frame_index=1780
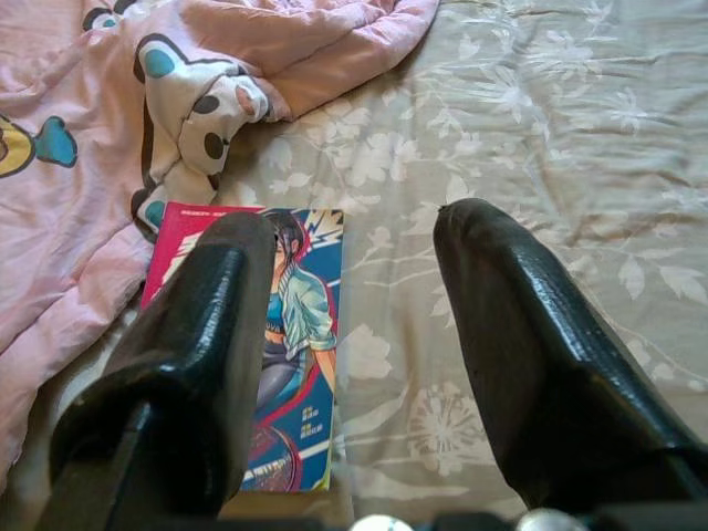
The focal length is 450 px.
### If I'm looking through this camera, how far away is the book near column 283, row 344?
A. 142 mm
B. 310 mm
B. 310 mm

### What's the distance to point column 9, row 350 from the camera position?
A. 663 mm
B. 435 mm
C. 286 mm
C. 286 mm

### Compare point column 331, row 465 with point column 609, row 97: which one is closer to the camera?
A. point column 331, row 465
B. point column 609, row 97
A. point column 331, row 465

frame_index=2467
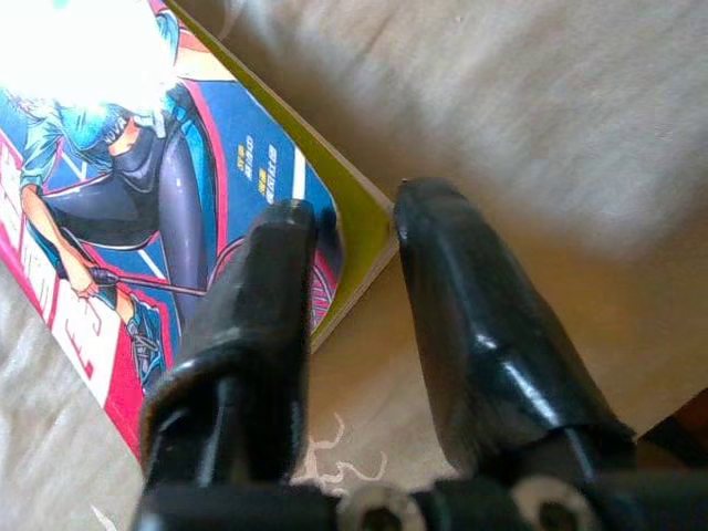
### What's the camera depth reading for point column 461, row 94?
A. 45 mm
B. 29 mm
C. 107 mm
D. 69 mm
C. 107 mm

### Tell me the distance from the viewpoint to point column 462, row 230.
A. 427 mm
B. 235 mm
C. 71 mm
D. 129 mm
C. 71 mm

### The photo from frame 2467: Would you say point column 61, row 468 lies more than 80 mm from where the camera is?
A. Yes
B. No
A. Yes

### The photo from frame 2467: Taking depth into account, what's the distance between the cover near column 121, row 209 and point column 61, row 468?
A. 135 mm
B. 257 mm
A. 135 mm

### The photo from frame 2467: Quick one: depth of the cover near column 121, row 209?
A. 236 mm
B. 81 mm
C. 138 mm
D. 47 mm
C. 138 mm

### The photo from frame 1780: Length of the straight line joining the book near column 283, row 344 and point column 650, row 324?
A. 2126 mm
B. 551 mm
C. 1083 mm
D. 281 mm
D. 281 mm

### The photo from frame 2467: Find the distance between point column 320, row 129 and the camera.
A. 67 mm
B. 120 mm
B. 120 mm

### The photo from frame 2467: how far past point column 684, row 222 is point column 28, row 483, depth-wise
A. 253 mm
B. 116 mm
B. 116 mm

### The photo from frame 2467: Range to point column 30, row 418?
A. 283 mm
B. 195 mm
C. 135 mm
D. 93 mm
B. 195 mm

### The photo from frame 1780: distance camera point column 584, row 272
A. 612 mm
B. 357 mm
B. 357 mm

